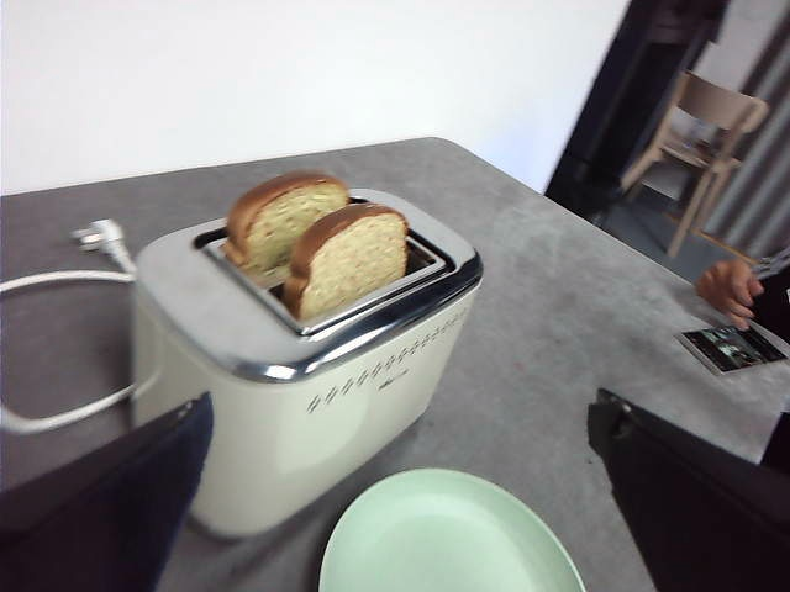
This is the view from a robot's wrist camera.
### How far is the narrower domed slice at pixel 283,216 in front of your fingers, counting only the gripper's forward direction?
about 27.2 cm

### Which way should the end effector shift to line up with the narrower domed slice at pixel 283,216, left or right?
left

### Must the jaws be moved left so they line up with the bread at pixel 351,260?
yes

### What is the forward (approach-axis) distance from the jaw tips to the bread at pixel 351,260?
about 25.1 cm

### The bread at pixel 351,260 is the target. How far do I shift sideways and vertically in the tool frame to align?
3.6 cm to the left, 3.9 cm down

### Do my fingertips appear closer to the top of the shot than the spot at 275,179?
no

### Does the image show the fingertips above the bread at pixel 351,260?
no

